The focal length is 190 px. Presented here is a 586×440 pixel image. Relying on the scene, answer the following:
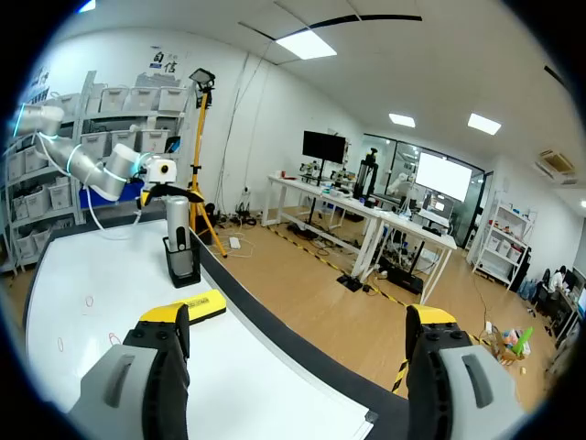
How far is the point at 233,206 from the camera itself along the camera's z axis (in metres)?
2.946

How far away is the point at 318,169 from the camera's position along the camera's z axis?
3181 mm

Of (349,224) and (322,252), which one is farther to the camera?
(349,224)

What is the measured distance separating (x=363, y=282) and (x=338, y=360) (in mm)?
1029

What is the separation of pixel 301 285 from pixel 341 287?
1.301ft

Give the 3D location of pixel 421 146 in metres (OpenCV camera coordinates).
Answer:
(3.579, -2.252, 4.409)

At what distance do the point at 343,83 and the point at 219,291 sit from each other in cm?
390.4

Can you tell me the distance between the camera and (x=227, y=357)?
0.250 metres

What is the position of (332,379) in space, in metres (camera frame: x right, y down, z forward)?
(0.059, 0.261, 0.245)

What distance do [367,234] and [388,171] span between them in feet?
14.046

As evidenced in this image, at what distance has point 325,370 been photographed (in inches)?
10.28

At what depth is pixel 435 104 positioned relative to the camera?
2.277 metres

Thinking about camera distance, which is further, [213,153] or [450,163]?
[213,153]

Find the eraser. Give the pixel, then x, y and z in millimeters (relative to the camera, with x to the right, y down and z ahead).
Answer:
(197, 307), at (-190, 157, 306)

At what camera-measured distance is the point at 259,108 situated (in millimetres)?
2641

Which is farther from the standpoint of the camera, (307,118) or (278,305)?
(307,118)

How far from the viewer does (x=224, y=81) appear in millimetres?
2023

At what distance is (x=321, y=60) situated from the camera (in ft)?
7.163
